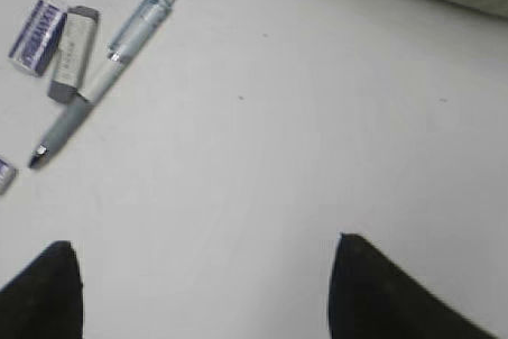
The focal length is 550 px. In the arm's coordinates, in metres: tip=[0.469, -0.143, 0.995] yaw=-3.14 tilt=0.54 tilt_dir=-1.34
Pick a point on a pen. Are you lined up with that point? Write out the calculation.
Pen: at (102, 80)
Spot straight below the gripper: (247, 242)
Error right in the image ≈ -0.088 m
Error up in the image ≈ 0.099 m
Image right, in the arm's axes = (cos(yaw), sin(yaw)) = (cos(-3.14), sin(-3.14)) = (-1.000, -0.002)
Image up, in the arm's axes = (-sin(yaw), cos(yaw)) = (0.002, -1.000)
Move = error right · image right + error up · image up = -0.088 · (-1.000, -0.002) + 0.099 · (0.002, -1.000) = (0.088, -0.099) m
Goal = tip + move = (0.469, -0.143) + (0.088, -0.099) = (0.557, -0.242) m
Distance to move = √(0.088² + (-0.099)²) = 0.132 m
Lined up (within 0.02 m)? 0.132 ≥ 0.02, so no
